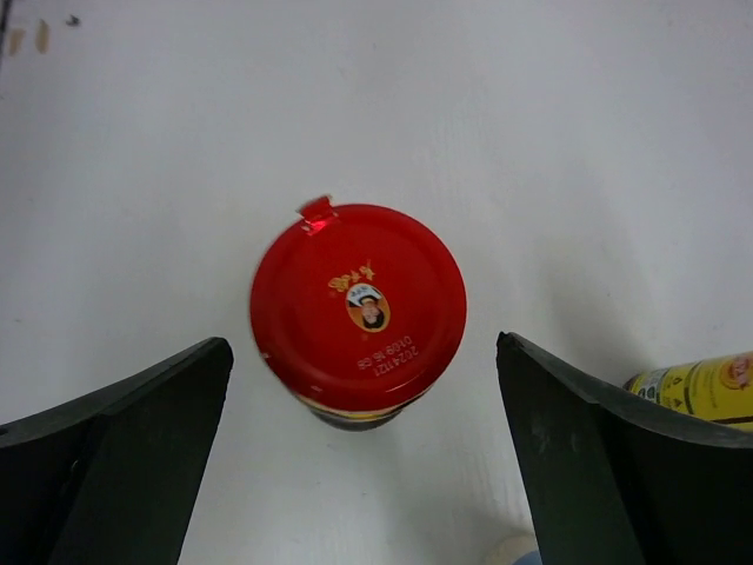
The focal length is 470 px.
Operator: how much further does the gripper need to advance to be level with the yellow bottle near <704, 386>
Use metres. Answer in JSON.
Robot: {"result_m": 0.014}
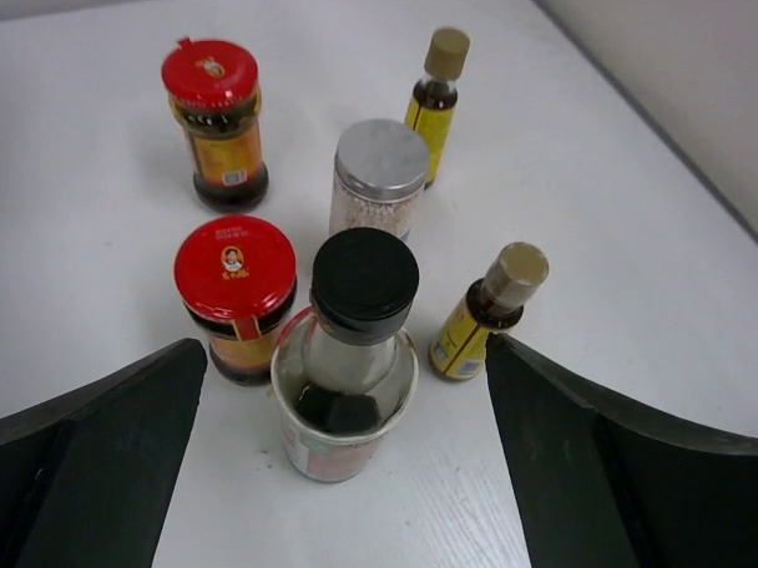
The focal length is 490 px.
Operator: how much further does the gripper need to advance to be level with the black-capped bottle near <364, 284>
Use metres. Answer in JSON.
Robot: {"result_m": 0.009}
